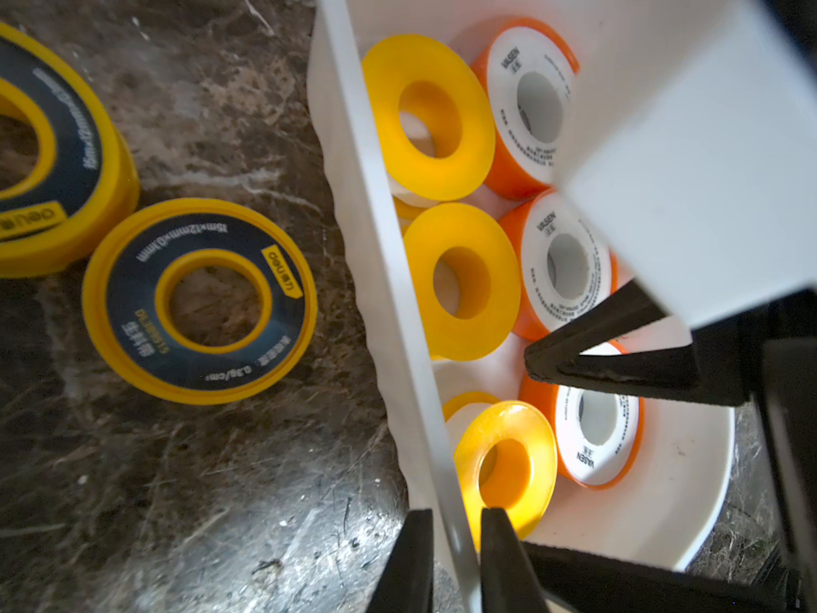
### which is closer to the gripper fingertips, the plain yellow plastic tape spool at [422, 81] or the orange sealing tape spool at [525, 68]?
The plain yellow plastic tape spool

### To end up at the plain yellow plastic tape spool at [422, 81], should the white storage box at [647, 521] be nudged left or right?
Left

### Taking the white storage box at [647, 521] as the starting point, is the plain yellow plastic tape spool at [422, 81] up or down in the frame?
Up

